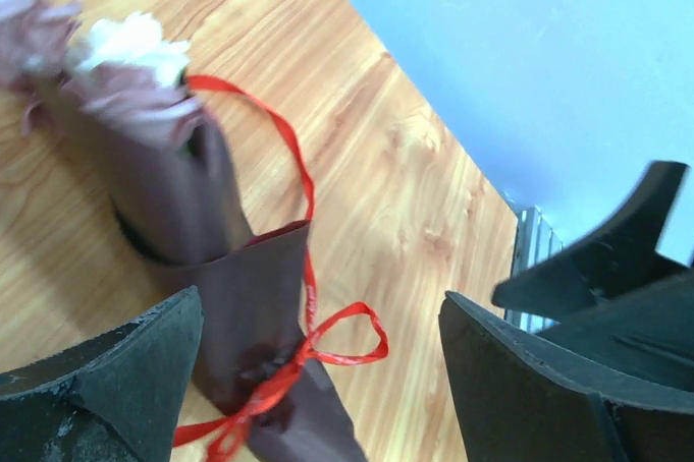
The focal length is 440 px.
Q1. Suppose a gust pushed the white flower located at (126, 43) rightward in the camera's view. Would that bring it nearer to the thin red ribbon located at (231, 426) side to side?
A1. yes

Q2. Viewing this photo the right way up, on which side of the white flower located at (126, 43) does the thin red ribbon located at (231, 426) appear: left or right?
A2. right

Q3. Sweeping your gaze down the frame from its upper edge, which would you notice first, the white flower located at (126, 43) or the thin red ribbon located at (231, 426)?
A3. the white flower

